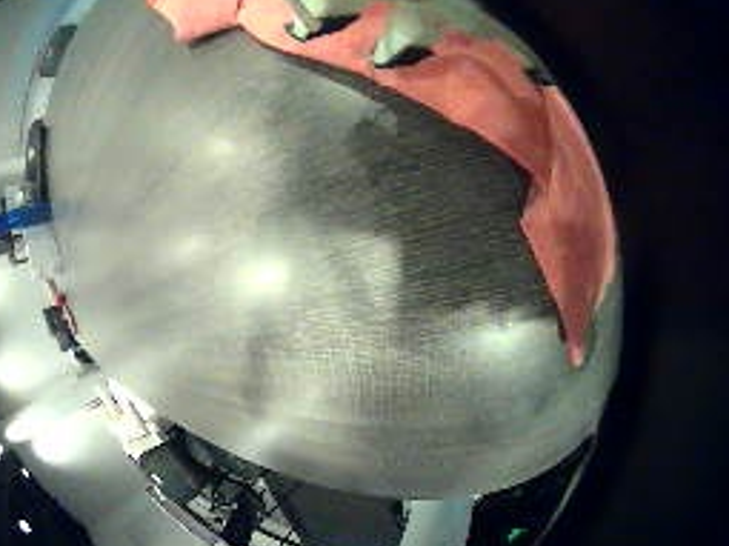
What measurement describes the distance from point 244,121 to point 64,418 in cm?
514.3

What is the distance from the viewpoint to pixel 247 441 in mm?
156

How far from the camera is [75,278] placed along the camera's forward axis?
6.74 inches

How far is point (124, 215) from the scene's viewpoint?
0.12 metres

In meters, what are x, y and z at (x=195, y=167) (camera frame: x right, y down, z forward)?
(-0.096, -0.074, 0.100)

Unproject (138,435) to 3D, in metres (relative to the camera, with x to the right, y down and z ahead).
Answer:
(-1.771, 1.532, 0.801)

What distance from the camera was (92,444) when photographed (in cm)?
77.8

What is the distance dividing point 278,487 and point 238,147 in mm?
2585

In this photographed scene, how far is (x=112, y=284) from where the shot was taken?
141mm

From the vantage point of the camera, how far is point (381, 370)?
0.382 ft

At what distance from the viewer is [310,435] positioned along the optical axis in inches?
5.38

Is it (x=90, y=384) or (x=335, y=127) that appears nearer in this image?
(x=335, y=127)

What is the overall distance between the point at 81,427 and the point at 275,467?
5.04m

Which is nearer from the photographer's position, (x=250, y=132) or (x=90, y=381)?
(x=250, y=132)

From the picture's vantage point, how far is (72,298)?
205 mm

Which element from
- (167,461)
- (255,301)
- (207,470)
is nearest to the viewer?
(255,301)

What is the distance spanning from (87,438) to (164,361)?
5.00 m

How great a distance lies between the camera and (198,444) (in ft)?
2.40

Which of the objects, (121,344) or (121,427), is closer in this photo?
(121,344)

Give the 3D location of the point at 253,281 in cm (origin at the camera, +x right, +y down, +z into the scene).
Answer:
(-6.3, 0.4, 11.4)

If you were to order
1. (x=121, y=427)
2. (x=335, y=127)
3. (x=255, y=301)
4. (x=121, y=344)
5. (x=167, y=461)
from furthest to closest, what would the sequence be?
(x=121, y=427), (x=167, y=461), (x=121, y=344), (x=255, y=301), (x=335, y=127)

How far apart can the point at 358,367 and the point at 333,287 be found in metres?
0.05

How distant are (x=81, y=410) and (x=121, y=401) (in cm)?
261.4
